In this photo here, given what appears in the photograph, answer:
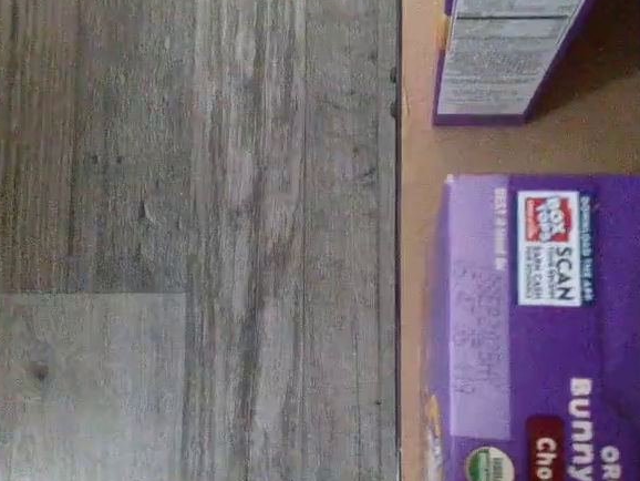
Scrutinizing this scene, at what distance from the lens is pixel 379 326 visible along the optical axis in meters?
0.413

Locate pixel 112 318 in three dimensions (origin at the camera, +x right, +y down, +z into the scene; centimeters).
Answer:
(-13.4, 5.0, 43.3)

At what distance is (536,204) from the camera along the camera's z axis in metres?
0.143

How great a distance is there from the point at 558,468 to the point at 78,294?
1.203 feet

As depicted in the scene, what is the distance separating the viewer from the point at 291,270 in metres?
0.424

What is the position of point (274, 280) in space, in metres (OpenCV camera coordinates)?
(-0.029, 0.026, 0.424)

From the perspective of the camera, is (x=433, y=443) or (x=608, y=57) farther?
(x=608, y=57)

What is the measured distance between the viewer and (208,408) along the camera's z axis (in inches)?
16.49

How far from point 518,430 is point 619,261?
4.1 cm

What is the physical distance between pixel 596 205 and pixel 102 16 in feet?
1.332

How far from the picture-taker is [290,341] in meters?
0.418

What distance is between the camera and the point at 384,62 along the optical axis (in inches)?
17.06

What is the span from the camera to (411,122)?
0.356 m

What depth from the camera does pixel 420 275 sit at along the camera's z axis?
343 mm

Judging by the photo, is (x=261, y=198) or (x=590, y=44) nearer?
(x=590, y=44)

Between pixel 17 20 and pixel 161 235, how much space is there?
18.4 cm

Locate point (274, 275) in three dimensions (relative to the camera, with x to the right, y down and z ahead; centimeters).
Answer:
(-2.9, 2.2, 42.4)

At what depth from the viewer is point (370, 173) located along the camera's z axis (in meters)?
0.425

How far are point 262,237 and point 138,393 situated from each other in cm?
12.6

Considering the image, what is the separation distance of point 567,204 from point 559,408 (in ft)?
0.140

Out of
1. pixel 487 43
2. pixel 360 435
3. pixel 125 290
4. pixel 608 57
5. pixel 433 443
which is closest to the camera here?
pixel 433 443

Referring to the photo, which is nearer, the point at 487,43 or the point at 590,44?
the point at 487,43

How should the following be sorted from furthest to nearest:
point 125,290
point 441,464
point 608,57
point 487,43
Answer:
1. point 125,290
2. point 608,57
3. point 487,43
4. point 441,464
